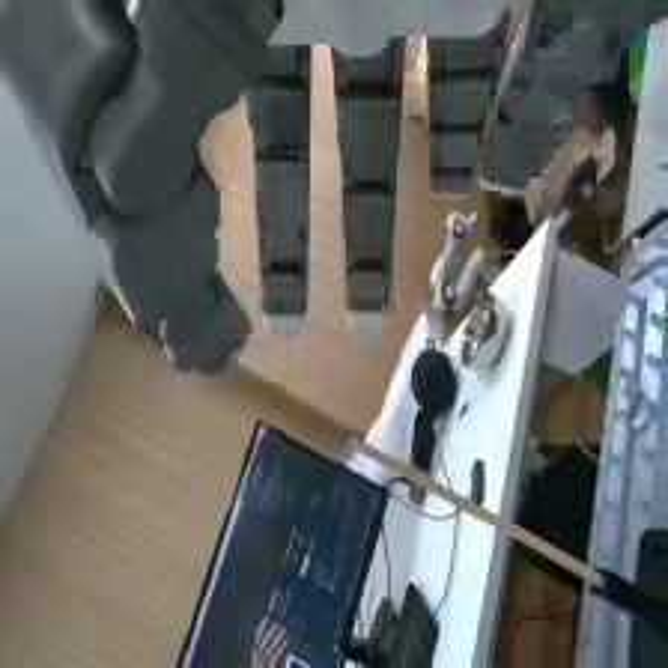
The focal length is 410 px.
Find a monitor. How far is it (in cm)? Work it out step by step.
Position in the image: (287, 568)
Opposite edges: (218, 544), (359, 591)
Size in the image = √((359 − 218)² + (591 − 544)²) = 149 px
Physical size ≈ 32.3 cm
Depth = focal length × physical size ÷ size in the image = 410 × 32.3 ÷ 149 = 88.9 cm
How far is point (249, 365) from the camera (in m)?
2.552
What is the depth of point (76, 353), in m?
2.625
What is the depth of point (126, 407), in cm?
263.2
